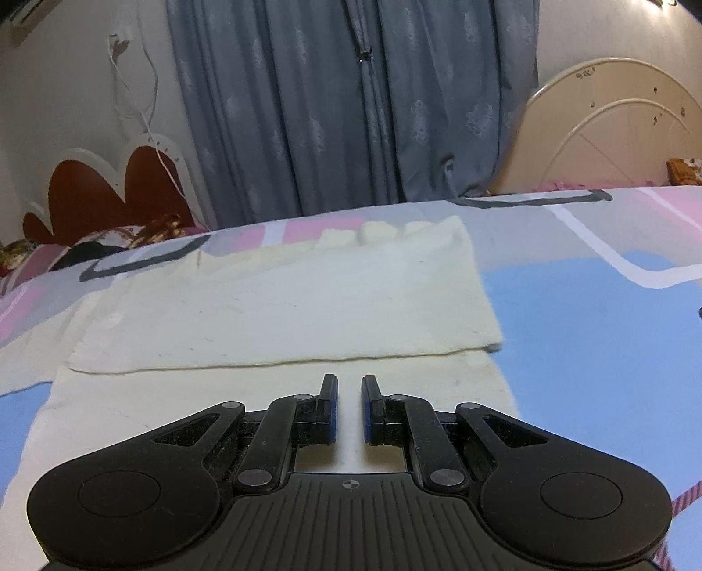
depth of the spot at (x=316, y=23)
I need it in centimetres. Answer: 79.6 centimetres.
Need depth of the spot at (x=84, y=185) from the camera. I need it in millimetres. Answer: 1089 millimetres.
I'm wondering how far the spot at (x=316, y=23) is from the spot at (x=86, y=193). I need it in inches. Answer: 49.2 inches.
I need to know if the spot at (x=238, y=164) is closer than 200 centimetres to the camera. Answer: Yes.
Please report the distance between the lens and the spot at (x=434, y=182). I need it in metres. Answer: 1.082 metres.
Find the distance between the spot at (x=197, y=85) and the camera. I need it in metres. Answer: 0.892 metres.
